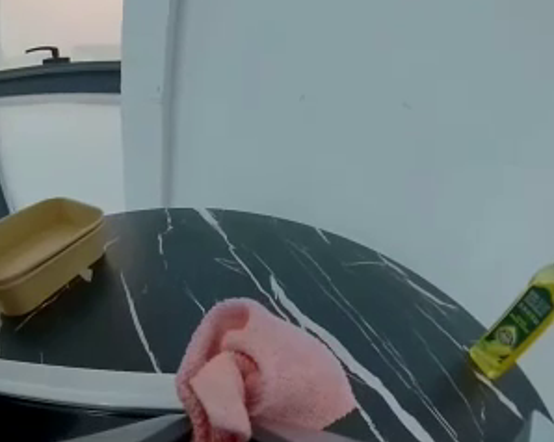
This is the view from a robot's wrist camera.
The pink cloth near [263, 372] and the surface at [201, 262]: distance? 0.262 metres
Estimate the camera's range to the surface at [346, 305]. 0.334 metres
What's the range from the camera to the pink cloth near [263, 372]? 0.095 metres
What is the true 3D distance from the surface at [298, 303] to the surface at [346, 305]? 0.064 metres
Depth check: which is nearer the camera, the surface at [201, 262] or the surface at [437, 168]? The surface at [201, 262]
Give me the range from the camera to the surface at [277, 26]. 0.574 metres
